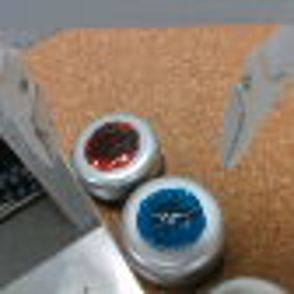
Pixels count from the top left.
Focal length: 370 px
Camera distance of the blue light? Roughly 22.4 cm.
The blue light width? Roughly 4.1 cm.
